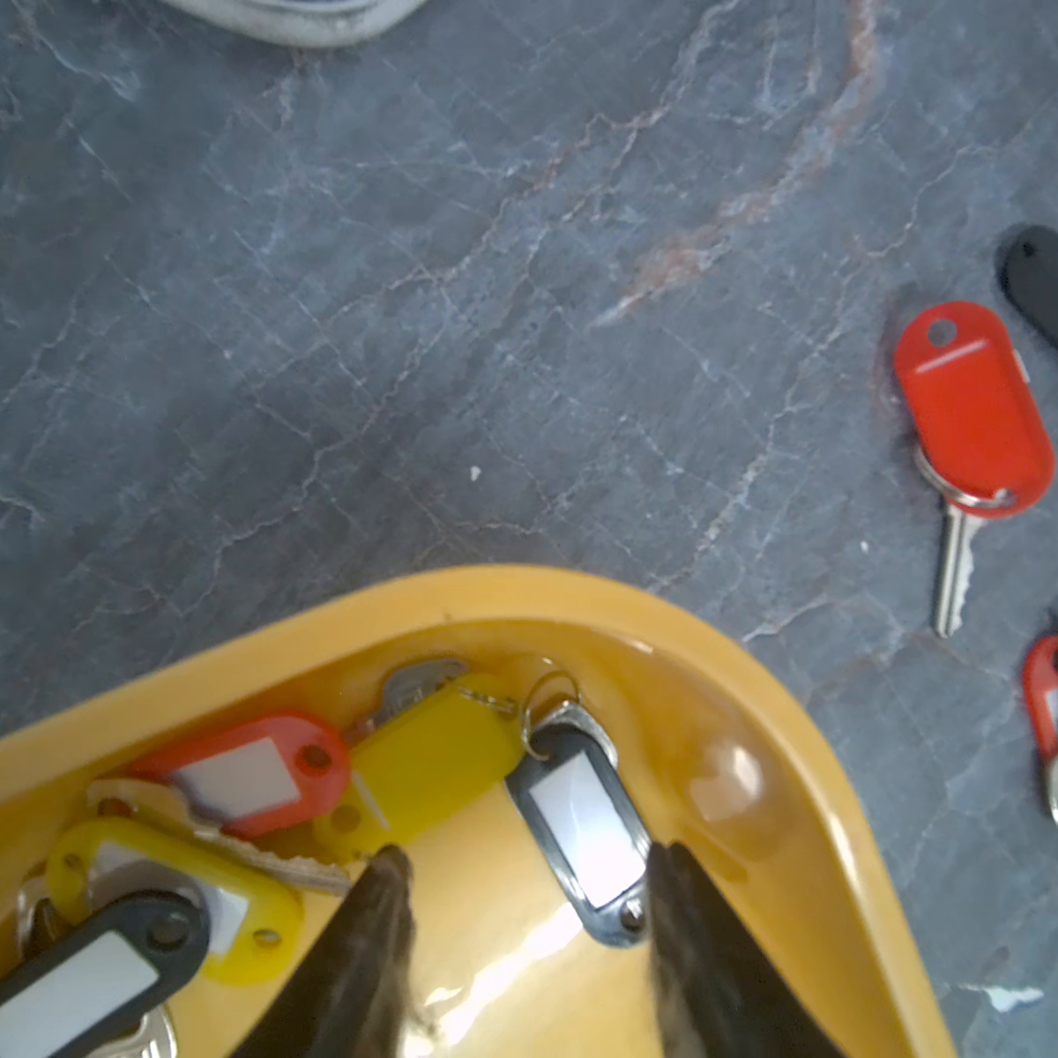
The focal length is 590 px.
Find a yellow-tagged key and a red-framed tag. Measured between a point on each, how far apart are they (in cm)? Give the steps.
Yellow-tagged key: at (449, 747), depth ≈ 12.6 cm
Red-framed tag: at (960, 380), depth ≈ 14.0 cm
Difference in the image plane ≈ 14.1 cm
Depth difference = 14.0 - 12.6 = 1.4 cm
Straight-line distance = sqrt(difference in the image plane^2 + depth difference^2) = sqrt(14.1^2 + 1.4^2) = 14.2 cm
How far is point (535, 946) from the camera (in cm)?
13.1
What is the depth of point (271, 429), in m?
0.127
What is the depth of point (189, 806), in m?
0.117
